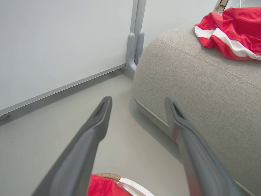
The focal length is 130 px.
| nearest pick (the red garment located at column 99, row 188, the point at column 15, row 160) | the red garment located at column 99, row 188 |
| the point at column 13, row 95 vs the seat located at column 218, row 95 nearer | the seat located at column 218, row 95 |
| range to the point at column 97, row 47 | 0.525 m |
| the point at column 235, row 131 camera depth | 0.264 m |
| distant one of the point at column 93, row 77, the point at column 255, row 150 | the point at column 93, row 77 |
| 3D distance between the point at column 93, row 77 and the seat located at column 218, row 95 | 0.495 m |
